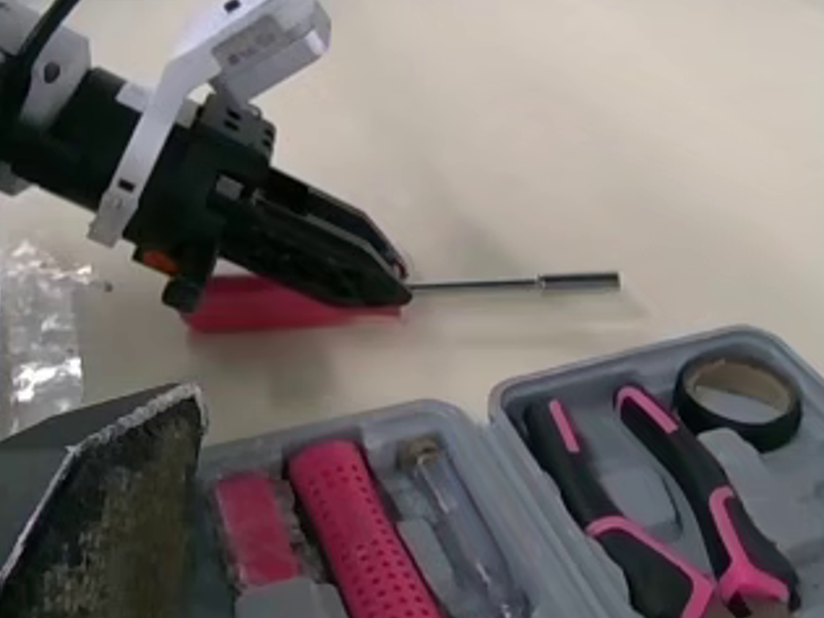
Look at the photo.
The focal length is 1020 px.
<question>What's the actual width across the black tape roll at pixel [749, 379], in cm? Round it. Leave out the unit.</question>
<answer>4</answer>
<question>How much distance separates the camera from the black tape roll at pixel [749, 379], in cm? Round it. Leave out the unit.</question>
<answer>37</answer>
